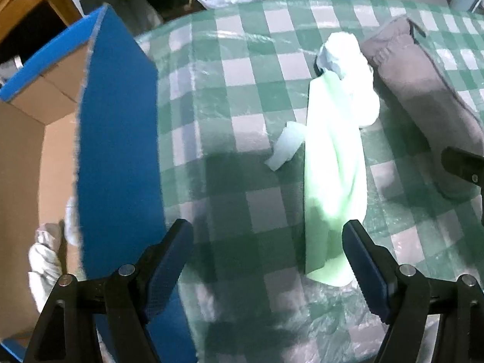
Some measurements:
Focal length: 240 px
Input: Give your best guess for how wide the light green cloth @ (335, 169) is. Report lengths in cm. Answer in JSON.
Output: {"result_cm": 5.2}
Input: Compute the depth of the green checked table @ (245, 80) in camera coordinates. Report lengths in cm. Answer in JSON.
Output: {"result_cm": 22.5}
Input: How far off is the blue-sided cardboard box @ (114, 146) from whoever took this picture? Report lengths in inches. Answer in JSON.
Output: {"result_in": 5.2}
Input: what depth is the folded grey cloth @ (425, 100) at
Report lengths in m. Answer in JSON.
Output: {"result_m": 0.187}
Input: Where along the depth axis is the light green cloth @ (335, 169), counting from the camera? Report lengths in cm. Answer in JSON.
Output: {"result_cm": 19.7}
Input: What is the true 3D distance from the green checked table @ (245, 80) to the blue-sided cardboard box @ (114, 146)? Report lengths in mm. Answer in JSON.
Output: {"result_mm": 140}
